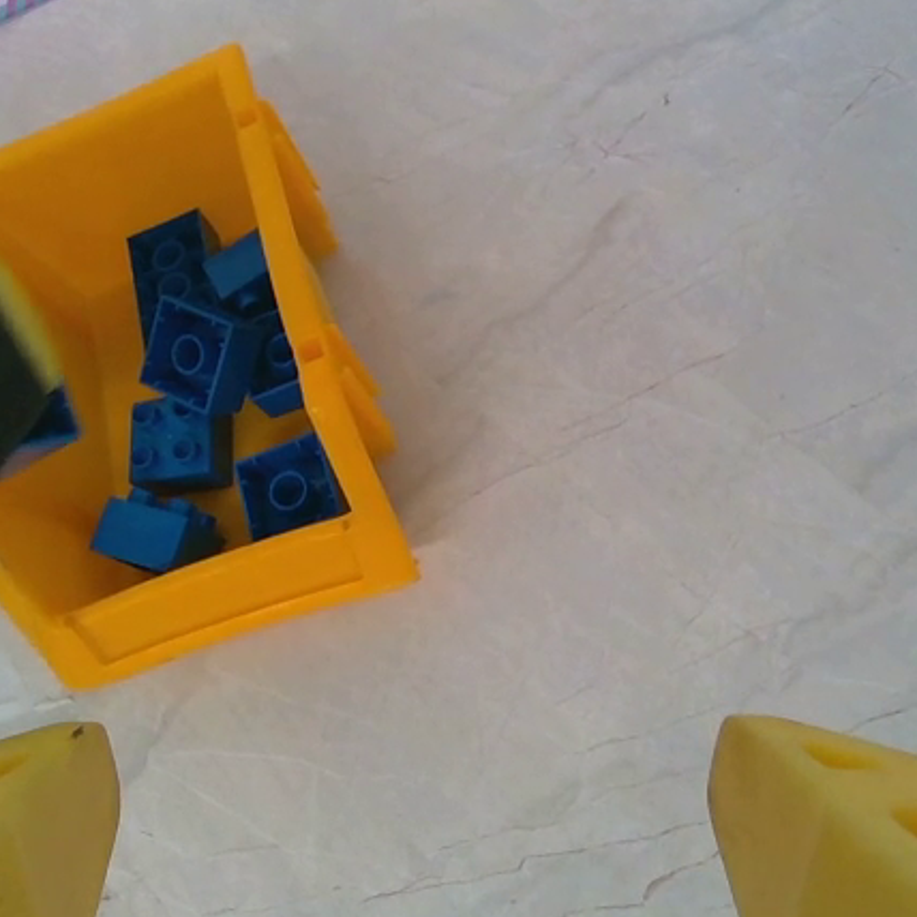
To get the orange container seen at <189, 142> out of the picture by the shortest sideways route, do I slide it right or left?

left

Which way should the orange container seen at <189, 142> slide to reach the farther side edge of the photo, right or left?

right

